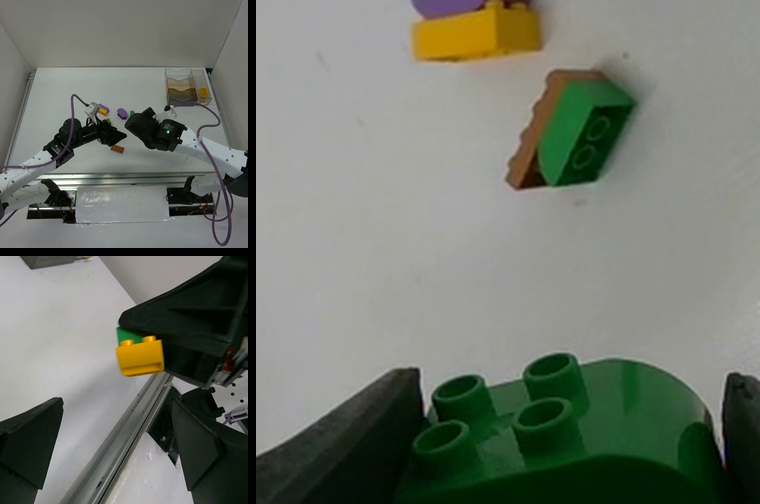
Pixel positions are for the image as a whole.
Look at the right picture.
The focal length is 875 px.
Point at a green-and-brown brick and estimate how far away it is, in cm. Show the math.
Position in the image: (581, 129)
Endpoints: (548, 186), (599, 75)
Size in the image = √((599 − 548)² + (186 − 75)²) = 122 px
Physical size ≈ 5.7 cm
Depth = focal length × physical size ÷ size in the image = 875 × 5.7 ÷ 122 = 40.9 cm
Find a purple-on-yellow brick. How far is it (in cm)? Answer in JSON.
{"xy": [472, 9], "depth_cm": 42.6}
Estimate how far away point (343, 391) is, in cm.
61.1
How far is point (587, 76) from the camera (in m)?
0.409
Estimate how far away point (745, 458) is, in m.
0.126
